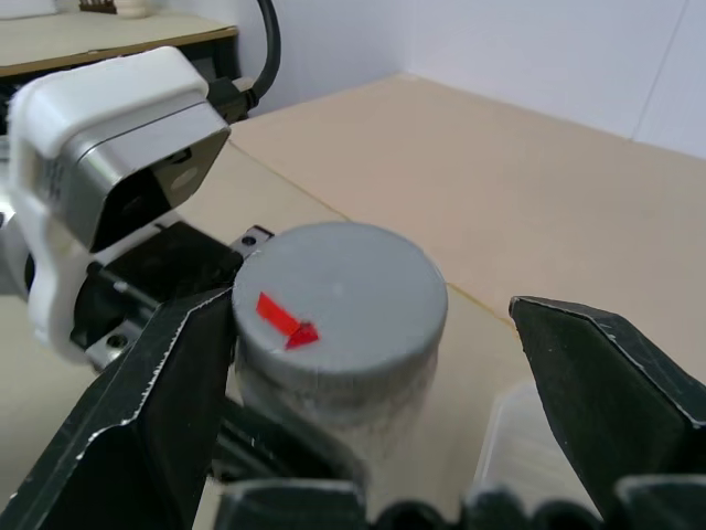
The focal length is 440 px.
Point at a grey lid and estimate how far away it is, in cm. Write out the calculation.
Location: (356, 281)
Endpoints: (234, 310), (446, 310)
Span in pixels = 446 - 234 = 212 px
True span ≈ 4.5 cm
Depth = focal length * true span / span in pixels = 440 * 4.5 / 212 = 9.3 cm
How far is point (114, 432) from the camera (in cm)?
5.6
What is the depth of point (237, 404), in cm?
10.8
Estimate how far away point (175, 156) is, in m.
0.11
